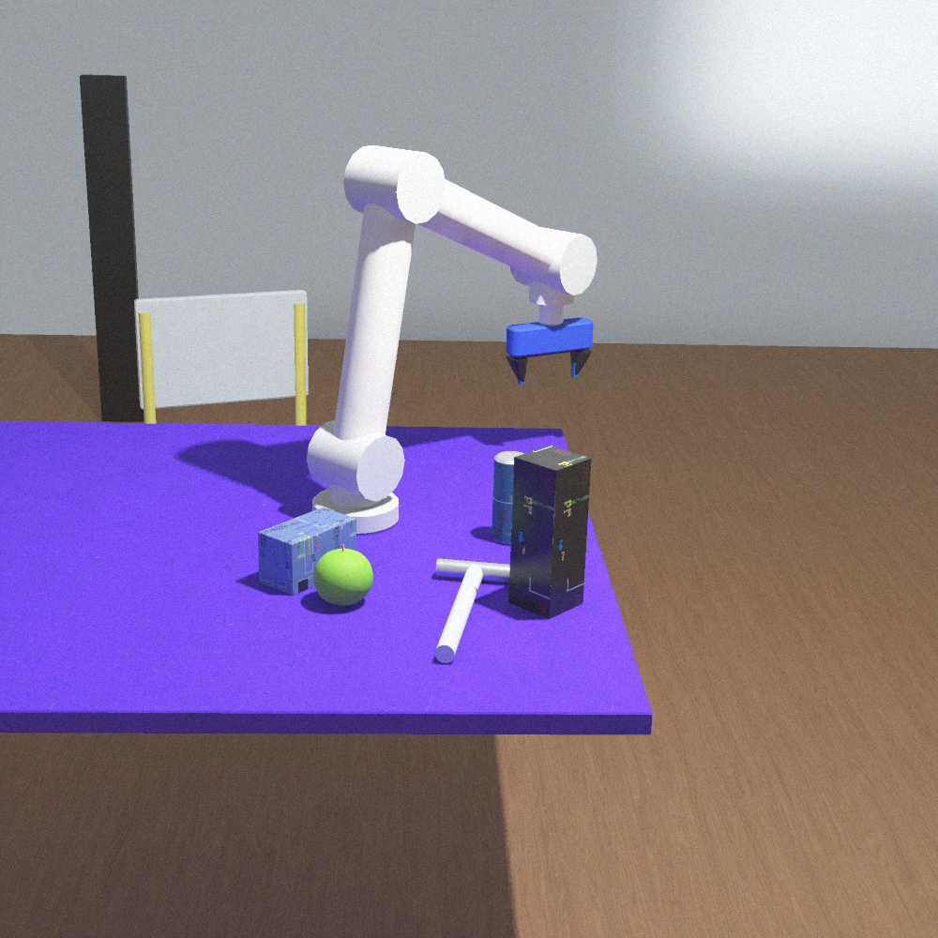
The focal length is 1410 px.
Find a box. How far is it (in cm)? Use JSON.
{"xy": [549, 530], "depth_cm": 184.0}
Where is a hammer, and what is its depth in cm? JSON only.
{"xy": [464, 597], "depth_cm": 187.6}
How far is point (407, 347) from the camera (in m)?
6.338
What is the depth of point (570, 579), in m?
1.892
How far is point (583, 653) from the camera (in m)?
1.788
